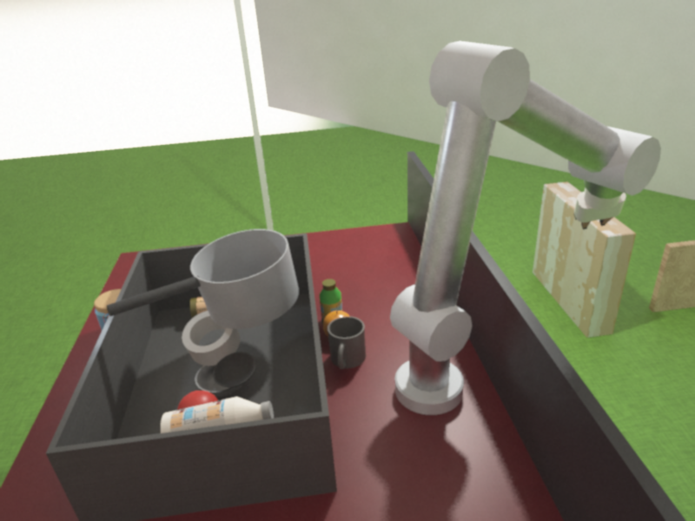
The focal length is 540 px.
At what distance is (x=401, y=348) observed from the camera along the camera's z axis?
116.6 centimetres

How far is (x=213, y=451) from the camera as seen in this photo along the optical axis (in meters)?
0.79

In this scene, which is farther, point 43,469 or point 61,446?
point 43,469

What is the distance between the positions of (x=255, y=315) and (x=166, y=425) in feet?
0.94

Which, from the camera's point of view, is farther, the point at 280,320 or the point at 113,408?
the point at 280,320

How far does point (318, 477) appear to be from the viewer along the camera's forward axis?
843mm

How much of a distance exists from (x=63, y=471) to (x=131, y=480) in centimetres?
9.4

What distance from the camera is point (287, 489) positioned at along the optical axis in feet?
2.78

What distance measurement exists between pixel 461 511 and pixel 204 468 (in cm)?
39.7

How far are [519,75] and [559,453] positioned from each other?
0.55 metres

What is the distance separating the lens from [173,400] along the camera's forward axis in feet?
3.49

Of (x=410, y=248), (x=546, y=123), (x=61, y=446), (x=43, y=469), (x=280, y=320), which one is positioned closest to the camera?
(x=61, y=446)

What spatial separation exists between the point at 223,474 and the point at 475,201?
0.57 meters

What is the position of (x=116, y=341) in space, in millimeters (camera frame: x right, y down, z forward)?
(-448, 158, 1041)

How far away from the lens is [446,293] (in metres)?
0.90

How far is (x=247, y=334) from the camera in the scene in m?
1.24

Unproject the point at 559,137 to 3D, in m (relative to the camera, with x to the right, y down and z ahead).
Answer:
(0.335, -0.194, 0.844)

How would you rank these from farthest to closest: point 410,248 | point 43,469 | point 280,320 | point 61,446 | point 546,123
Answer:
point 410,248 → point 280,320 → point 43,469 → point 546,123 → point 61,446

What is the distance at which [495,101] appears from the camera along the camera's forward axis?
2.498 ft

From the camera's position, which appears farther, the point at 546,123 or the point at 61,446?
the point at 546,123

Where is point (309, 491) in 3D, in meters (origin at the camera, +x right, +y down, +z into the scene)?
(-0.060, 0.369, 0.857)

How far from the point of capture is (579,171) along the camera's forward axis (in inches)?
37.35

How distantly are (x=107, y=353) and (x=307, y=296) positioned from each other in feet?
1.68
